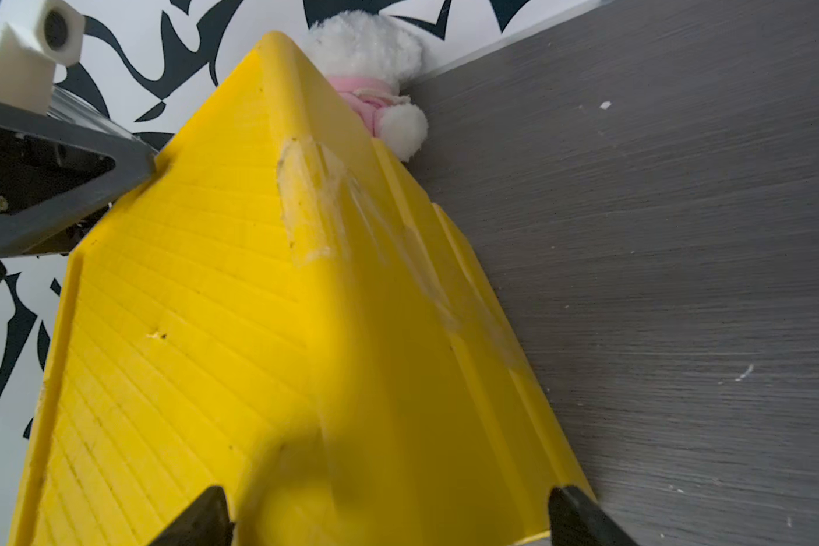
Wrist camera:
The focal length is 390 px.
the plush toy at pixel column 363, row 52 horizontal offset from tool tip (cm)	left: 4.1
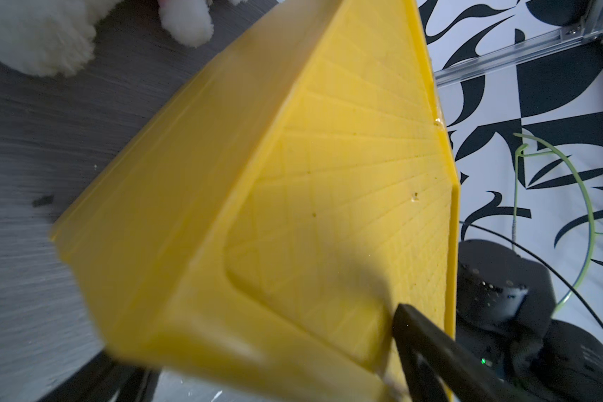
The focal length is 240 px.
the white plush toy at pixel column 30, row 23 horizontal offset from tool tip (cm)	left: 14.3
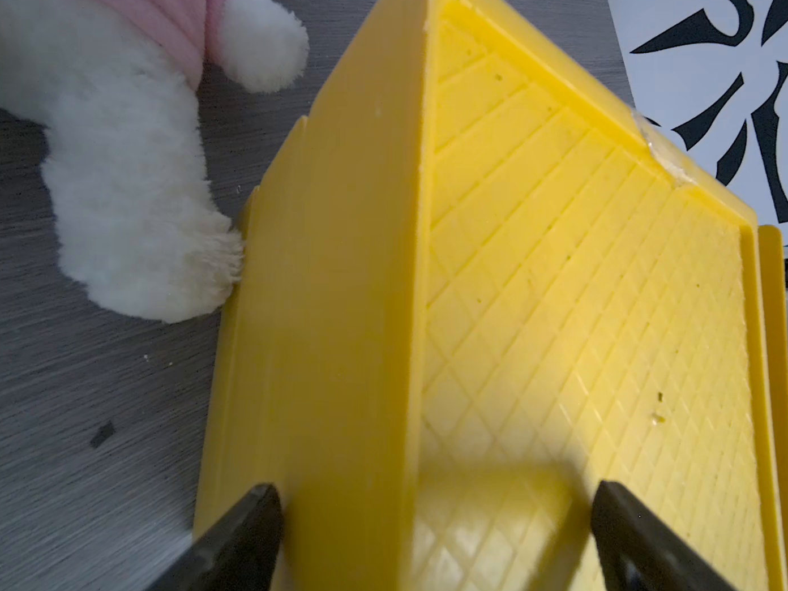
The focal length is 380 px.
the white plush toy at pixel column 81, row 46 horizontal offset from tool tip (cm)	left: 14.9
